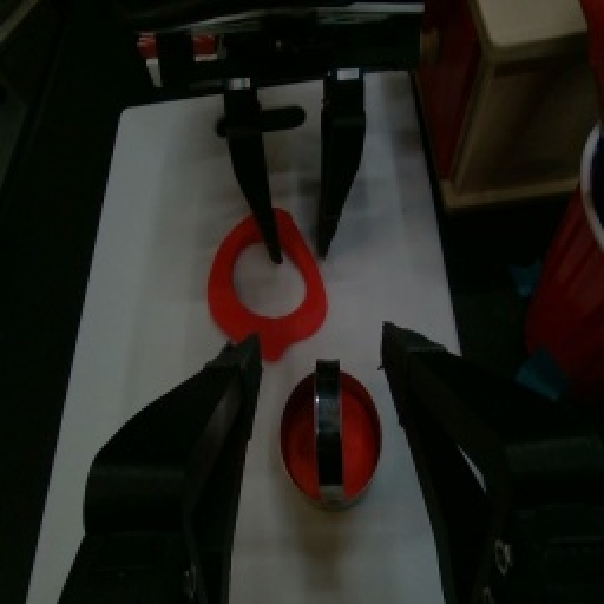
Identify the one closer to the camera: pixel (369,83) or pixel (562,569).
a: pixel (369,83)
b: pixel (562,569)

b

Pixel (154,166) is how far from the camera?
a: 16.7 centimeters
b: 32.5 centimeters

b

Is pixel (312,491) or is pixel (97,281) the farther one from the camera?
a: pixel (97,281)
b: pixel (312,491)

a

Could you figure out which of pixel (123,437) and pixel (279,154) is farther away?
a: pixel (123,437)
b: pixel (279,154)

b

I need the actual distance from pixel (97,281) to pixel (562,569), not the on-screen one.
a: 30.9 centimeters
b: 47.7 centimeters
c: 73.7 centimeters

a

